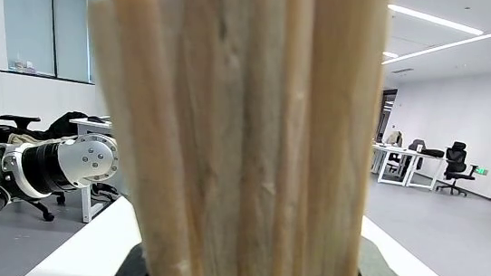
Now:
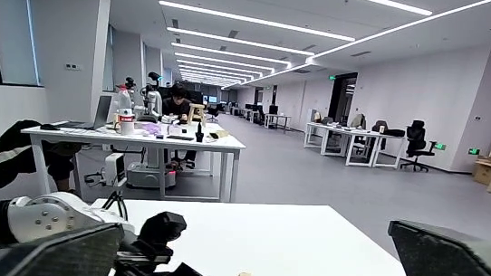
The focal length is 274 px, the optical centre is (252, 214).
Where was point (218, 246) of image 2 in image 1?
hidden
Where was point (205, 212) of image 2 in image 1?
hidden
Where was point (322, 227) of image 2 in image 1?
hidden
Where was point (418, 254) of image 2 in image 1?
on the gripper
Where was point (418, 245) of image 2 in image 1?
on the gripper
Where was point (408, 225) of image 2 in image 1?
on the gripper
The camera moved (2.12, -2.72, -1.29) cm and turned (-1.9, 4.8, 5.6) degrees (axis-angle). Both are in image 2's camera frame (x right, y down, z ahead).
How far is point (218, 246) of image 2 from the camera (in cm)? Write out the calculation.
Same point in image 1: hidden, so can't triangulate
Estimated depth ≈ 59.3 cm
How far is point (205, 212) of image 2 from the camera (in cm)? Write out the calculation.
Same point in image 1: hidden, so can't triangulate
Estimated depth ≈ 77.0 cm
